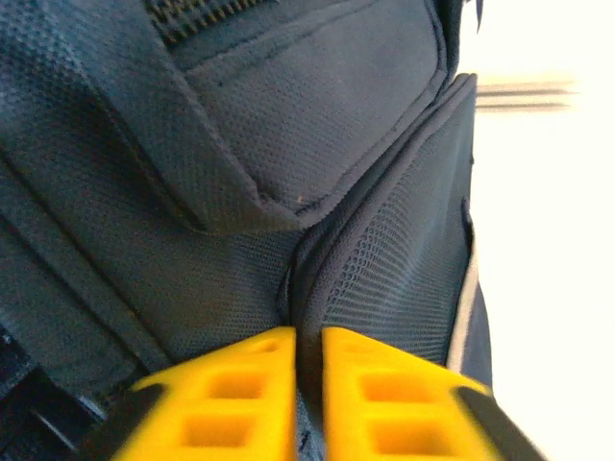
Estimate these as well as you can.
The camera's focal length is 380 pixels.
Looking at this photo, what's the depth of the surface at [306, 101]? 3.2 inches
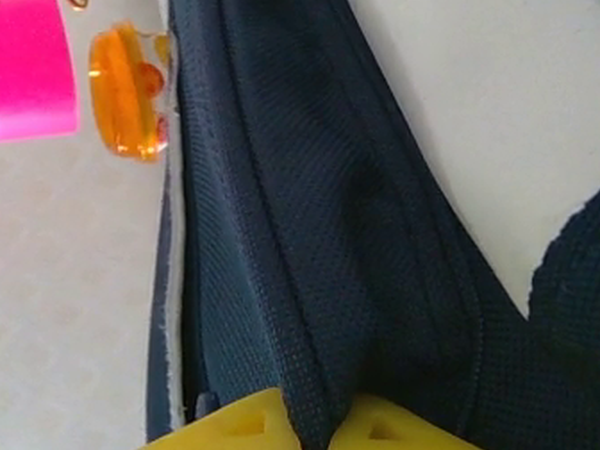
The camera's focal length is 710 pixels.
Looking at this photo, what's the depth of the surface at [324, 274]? 3.4 inches
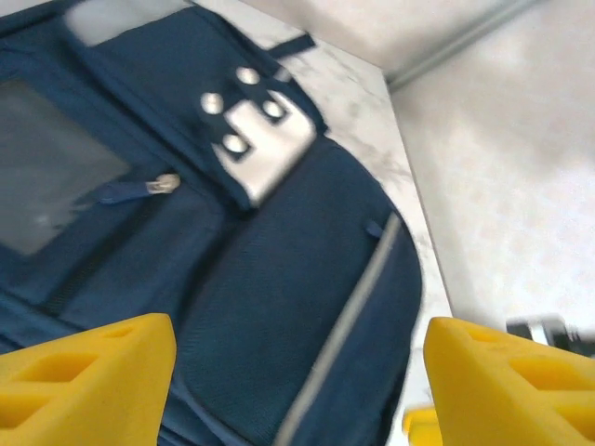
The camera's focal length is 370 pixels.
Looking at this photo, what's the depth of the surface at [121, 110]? 9.4 inches
